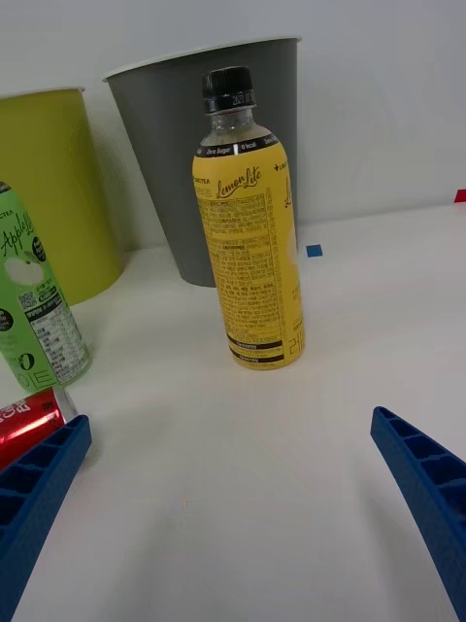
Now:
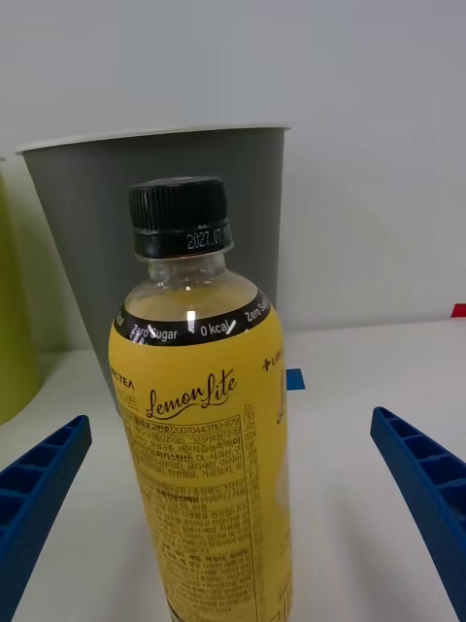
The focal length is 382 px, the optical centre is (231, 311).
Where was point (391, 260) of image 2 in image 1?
[397, 153]
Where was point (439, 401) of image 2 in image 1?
[425, 255]
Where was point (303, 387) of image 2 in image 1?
[321, 254]
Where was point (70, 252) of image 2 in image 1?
[146, 150]
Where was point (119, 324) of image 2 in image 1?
[199, 153]
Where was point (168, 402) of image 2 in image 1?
[227, 186]
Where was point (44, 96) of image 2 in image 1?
[107, 35]
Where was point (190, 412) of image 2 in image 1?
[238, 191]
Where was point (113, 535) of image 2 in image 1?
[191, 332]
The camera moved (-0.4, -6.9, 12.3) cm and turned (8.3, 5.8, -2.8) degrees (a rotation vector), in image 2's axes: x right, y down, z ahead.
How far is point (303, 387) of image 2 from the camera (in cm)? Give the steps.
Same point in image 1: (321, 254)
Lens distortion: small
With the camera's turn undone = (321, 254) rotated by (-8.3, -5.8, 2.8) degrees = (282, 314)
Shift in y = 314 - 387 = -73 px
Pixels from centre = 314 - 311 = 3 px
Depth = (focal length · move down - pixels from centre · move ahead) / shift = (382 · (-6.9) - 3 · 12.3) / (-73) = (-2635.8 - 36.9) / (-73) = -2672.7 / (-73) = 36.6 cm
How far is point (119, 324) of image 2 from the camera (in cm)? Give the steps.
Same point in image 1: (199, 153)
Lens distortion: small
With the camera's turn undone = (199, 153) rotated by (-8.3, -5.8, 2.8) degrees = (168, 211)
Shift in y = 211 - 324 = -113 px
Pixels from centre = 211 - 311 = -100 px
Depth = (focal length · move down - pixels from centre · move ahead) / shift = (382 · (-6.9) - (-100) · 12.3) / (-113) = (-2635.8 - (-1230)) / (-113) = -1405.8 / (-113) = 12.4 cm
